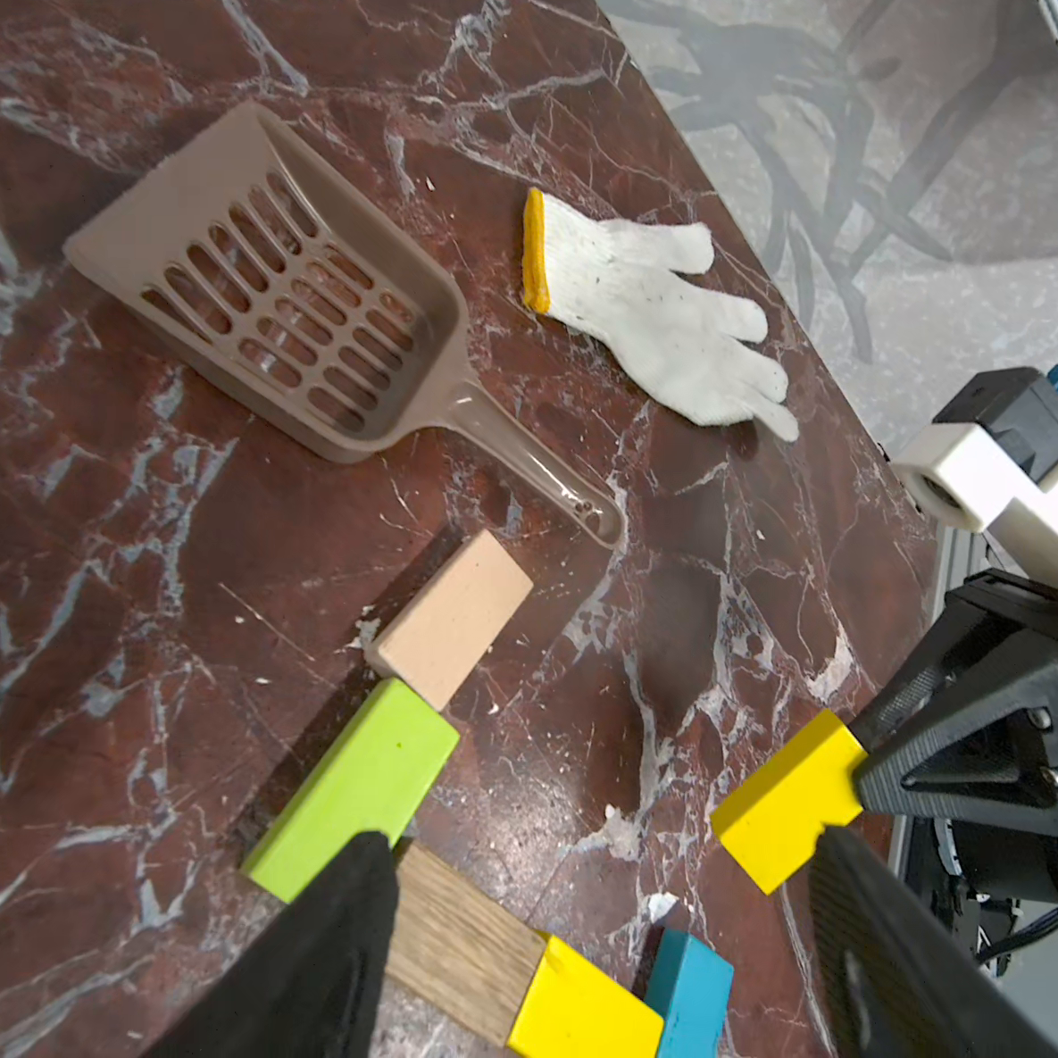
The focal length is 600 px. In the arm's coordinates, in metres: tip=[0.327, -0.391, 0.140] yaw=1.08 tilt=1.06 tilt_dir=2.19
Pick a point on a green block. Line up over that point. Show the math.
Green block: pixel (366, 787)
Going straight down, the gripper lands at: (350, 840)
Offset right in the image ≈ -0.003 m
Offset up in the image ≈ 0.013 m
Image right, in the arm's axes = (cos(yaw), sin(yaw)) = (cos(1.08), sin(1.08)) = (0.471, 0.882)
Image up, in the arm's axes = (-sin(yaw), cos(yaw)) = (-0.882, 0.471)
Move = offset right × image right + offset up × image up = -0.003 × (0.471, 0.882) + 0.013 × (-0.882, 0.471) = (-0.013, 0.003) m
Goal = tip + move = (0.327, -0.391) + (-0.013, 0.003) = (0.314, -0.388) m
Length of the move = √((-0.013)² + 0.003²) = 0.013 m
Lined up already (within 0.02 m)? 0.013 < 0.02, so yes
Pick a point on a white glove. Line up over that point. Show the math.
White glove: pixel (603, 282)
Going straight down, the gripper lands at: (350, 840)
Offset right in the image ≈ 0.087 m
Offset up in the image ≈ 0.253 m
Image right, in the arm's axes = (cos(yaw), sin(yaw)) = (cos(1.08), sin(1.08)) = (0.471, 0.882)
Image up, in the arm's axes = (-sin(yaw), cos(yaw)) = (-0.882, 0.471)
Move = offset right × image right + offset up × image up = 0.087 × (0.471, 0.882) + 0.253 × (-0.882, 0.471) = (-0.182, 0.196) m
Goal = tip + move = (0.327, -0.391) + (-0.182, 0.196) = (0.145, -0.195) m
Length of the move = √((-0.182)² + 0.196²) = 0.267 m
Lined up already (within 0.02 m)? 0.267 ≥ 0.02, so no
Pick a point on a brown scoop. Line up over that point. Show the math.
Brown scoop: pixel (270, 274)
Going straight down, the gripper lands at: (350, 840)
Offset right in the image ≈ -0.061 m
Offset up in the image ≈ 0.171 m
Image right, in the arm's axes = (cos(yaw), sin(yaw)) = (cos(1.08), sin(1.08)) = (0.471, 0.882)
Image up, in the arm's axes = (-sin(yaw), cos(yaw)) = (-0.882, 0.471)
Move = offset right × image right + offset up × image up = -0.061 × (0.471, 0.882) + 0.171 × (-0.882, 0.471) = (-0.180, 0.027) m
Goal = tip + move = (0.327, -0.391) + (-0.180, 0.027) = (0.147, -0.364) m
Length of the move = √((-0.180)² + 0.027²) = 0.182 m
Lined up already (within 0.02 m)? 0.182 ≥ 0.02, so no
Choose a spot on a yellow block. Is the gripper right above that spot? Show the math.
Yellow block: pixel (770, 818)
Going straight down, the gripper lands at: (350, 840)
Offset right in the image ≈ 0.128 m
Offset up in the image ≈ 0.005 m
Image right, in the arm's axes = (cos(yaw), sin(yaw)) = (cos(1.08), sin(1.08)) = (0.471, 0.882)
Image up, in the arm's axes = (-sin(yaw), cos(yaw)) = (-0.882, 0.471)
Move = offset right × image right + offset up × image up = 0.128 × (0.471, 0.882) + 0.005 × (-0.882, 0.471) = (0.056, 0.115) m
Goal = tip + move = (0.327, -0.391) + (0.056, 0.115) = (0.383, -0.276) m
Length of the move = √(0.056² + 0.115²) = 0.128 m
Lined up (within 0.02 m)? 0.128 ≥ 0.02, so no
